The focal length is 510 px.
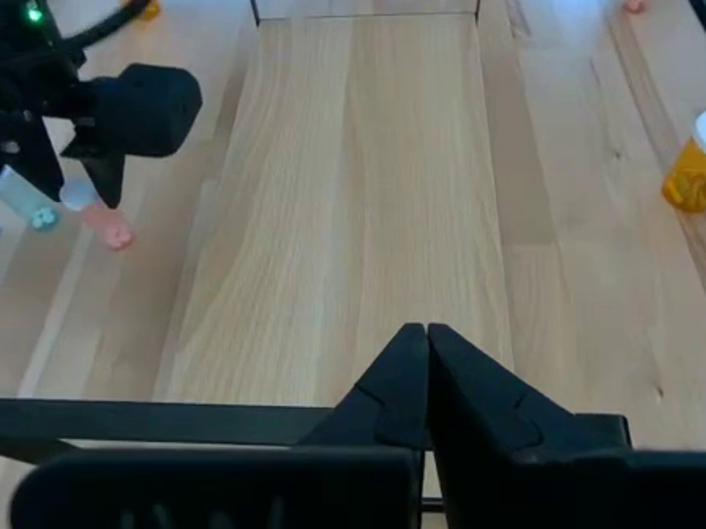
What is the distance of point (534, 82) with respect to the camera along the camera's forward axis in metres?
0.467

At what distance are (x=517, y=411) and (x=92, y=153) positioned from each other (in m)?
0.303

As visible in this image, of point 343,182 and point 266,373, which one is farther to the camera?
point 343,182

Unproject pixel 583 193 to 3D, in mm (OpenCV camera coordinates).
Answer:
(183, -56, 396)

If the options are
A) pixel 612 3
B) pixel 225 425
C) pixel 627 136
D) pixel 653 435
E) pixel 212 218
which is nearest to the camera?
pixel 225 425

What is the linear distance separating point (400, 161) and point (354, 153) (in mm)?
35

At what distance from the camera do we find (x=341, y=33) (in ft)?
1.481

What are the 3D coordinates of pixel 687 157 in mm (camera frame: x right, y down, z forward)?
(239, -77, 351)

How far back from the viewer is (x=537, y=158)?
0.418 meters

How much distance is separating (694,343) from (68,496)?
38.1cm

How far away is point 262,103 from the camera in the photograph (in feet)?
1.358

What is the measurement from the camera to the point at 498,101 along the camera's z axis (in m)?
0.457

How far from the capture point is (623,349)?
328 millimetres

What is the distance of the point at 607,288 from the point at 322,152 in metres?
0.227

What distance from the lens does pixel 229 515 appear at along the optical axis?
37 millimetres

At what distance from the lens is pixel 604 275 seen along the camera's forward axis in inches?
14.05

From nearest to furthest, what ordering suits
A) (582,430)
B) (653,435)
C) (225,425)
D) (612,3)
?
(582,430) → (225,425) → (653,435) → (612,3)

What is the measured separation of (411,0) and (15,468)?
544 mm

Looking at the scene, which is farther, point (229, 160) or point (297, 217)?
point (229, 160)

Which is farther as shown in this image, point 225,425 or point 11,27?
point 11,27

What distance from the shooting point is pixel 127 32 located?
0.563 m

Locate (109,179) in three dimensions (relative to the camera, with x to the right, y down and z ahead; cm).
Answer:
(-16.0, -5.6, 34.2)
